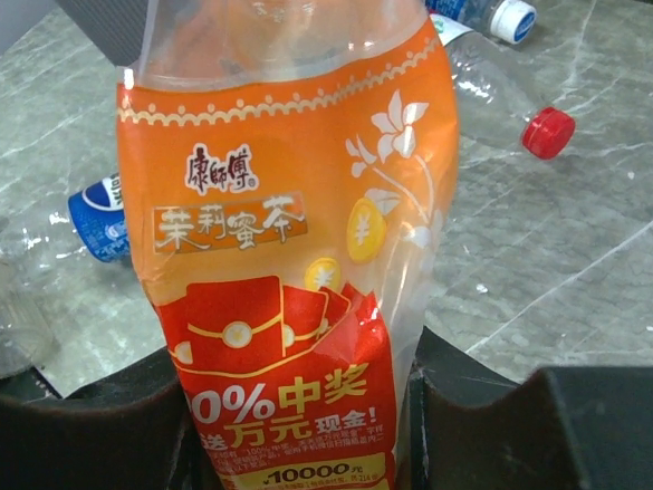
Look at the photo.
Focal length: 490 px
Estimate the distance between the camera and the spot at pixel column 529, row 311.
A: 142 mm
B: 297 mm
C: 68 mm
D: 622 mm

B

Quick one: depth of the spot at pixel column 156, row 238?
A: 69 mm
B: 45 mm

A

camera to the spot at pixel column 642, row 13 distance pls
A: 381 mm
B: 180 mm

A

the depth at the spot at pixel column 583, row 351?
A: 135 mm
B: 279 mm

B

Distance, the spot at pixel column 529, row 311 to the spot at pixel column 642, row 13?
A: 596 mm
B: 277 mm

B

In this picture, how far from the camera is the spot at pixel column 94, row 314?
A: 379 mm
B: 100 mm
C: 195 mm

A

From this vantage point, how far off is the spot at pixel column 41, row 233?
A: 425 mm
B: 278 mm

A

